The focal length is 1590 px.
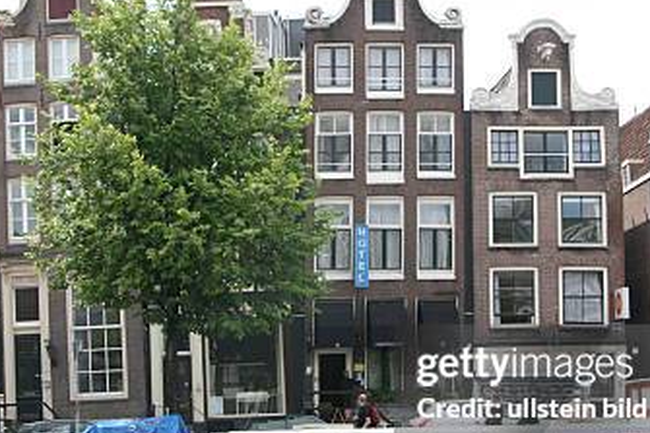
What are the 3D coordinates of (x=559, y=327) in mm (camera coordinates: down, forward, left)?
(3605, 51851, -7648)

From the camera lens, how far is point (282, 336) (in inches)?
1982

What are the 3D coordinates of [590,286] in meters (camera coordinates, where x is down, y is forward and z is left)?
(2.30, 52.44, -8.75)

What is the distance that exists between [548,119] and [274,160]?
15416 millimetres

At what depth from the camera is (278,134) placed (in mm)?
42070

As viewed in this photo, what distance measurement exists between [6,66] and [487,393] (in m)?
21.5

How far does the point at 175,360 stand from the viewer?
41.4 meters

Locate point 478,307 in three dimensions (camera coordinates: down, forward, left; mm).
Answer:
(2969, 51738, -4987)

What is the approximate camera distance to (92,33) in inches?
1613

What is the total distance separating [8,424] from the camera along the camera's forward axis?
49586 millimetres

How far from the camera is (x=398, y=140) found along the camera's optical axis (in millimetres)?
51918

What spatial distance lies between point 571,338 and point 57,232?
1890 cm

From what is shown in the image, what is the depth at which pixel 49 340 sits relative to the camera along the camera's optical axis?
168ft

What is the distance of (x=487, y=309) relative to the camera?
51.7m

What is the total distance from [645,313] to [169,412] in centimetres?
1895

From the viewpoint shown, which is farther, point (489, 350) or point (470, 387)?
point (489, 350)

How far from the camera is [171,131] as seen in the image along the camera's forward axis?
40068 mm

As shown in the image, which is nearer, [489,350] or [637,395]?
[637,395]

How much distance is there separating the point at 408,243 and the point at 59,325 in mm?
11672

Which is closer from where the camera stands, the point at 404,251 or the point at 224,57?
the point at 224,57

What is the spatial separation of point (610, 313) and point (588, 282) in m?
1.23
